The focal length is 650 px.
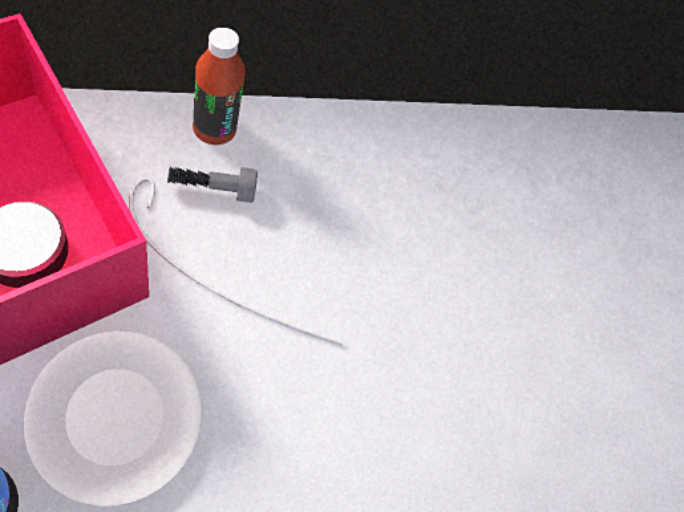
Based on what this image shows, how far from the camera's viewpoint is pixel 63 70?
3.882ft

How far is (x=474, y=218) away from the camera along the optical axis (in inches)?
31.16

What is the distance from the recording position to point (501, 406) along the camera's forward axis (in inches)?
27.03

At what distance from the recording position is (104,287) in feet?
1.876

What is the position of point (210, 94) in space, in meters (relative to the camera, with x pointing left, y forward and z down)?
(0.141, 0.680, -0.173)

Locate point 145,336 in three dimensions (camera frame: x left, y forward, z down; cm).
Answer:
(19.0, 61.4, 7.8)

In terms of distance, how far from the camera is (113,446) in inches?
22.48

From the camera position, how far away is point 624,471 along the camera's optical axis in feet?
2.251

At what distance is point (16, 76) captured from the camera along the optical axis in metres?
0.685

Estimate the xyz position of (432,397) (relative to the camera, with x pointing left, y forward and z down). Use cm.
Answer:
(-8.8, 67.3, 14.1)

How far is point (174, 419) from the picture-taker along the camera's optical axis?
0.590m

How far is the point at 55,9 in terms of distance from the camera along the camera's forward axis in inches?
41.61
